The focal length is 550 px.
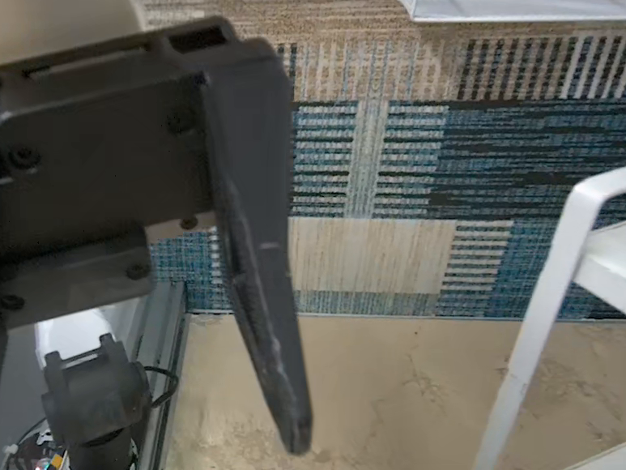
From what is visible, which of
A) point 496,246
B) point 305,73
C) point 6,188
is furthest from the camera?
point 496,246

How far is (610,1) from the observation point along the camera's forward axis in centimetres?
58.7

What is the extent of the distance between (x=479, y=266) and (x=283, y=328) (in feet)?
2.402

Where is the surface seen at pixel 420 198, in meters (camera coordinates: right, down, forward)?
(0.128, -0.039, 0.754)

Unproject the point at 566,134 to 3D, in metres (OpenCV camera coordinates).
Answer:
(0.282, -0.102, 0.731)

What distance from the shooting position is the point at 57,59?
13.6 cm

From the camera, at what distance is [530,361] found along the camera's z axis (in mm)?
256

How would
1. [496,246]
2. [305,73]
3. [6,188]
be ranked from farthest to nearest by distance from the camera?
[496,246] > [305,73] > [6,188]

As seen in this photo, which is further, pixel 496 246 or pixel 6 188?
pixel 496 246

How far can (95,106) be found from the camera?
0.426ft

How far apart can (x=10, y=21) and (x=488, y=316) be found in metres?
0.808

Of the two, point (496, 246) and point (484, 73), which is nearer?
point (484, 73)

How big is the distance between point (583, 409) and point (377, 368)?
0.214m

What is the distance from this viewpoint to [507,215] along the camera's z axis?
776mm

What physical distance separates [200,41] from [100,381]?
0.348m

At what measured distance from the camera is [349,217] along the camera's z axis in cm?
76.0

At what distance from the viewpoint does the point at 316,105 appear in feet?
2.260

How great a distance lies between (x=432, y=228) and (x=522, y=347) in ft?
1.719

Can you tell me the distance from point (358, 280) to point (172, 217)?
65.2 centimetres

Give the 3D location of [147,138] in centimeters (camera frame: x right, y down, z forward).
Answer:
(-4.4, -2.3, 14.1)

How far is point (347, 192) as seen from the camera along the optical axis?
29.25 inches

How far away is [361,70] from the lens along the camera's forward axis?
0.676m
